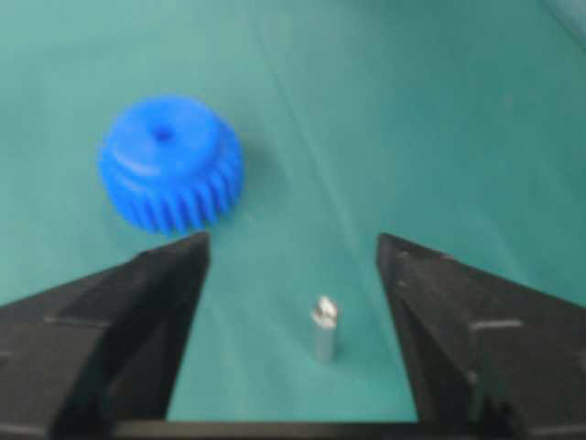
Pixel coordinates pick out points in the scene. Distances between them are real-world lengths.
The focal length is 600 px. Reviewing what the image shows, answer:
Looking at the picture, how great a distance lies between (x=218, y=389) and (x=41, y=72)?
27.7 centimetres

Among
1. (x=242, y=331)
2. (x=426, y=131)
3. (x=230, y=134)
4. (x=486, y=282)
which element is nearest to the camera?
(x=486, y=282)

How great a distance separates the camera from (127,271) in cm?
11.8

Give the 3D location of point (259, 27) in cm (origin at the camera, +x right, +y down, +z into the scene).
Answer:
(-2.3, -15.3, 45.4)

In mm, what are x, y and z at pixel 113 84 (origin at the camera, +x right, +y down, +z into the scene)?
(-124, -101, 418)

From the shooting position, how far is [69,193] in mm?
359

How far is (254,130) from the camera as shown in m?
0.39

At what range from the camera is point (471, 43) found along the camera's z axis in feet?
1.43

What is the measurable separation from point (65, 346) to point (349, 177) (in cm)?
28.8

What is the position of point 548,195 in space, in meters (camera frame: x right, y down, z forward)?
(0.153, -0.019, 0.351)

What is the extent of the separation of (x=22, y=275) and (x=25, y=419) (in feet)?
0.89

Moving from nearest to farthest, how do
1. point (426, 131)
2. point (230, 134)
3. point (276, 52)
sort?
point (230, 134), point (426, 131), point (276, 52)

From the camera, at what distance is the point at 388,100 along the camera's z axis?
0.40 meters

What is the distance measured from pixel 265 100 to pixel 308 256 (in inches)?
5.14

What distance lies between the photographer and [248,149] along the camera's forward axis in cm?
37.8

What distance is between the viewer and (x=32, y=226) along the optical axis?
1.133 ft

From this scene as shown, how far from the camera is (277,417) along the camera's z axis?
278mm

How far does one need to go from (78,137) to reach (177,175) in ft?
0.37

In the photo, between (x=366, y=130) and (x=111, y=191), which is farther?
(x=366, y=130)

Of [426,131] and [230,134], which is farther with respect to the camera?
[426,131]

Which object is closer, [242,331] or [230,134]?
[242,331]

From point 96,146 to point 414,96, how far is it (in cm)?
21.3

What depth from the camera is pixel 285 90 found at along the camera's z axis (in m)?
0.41
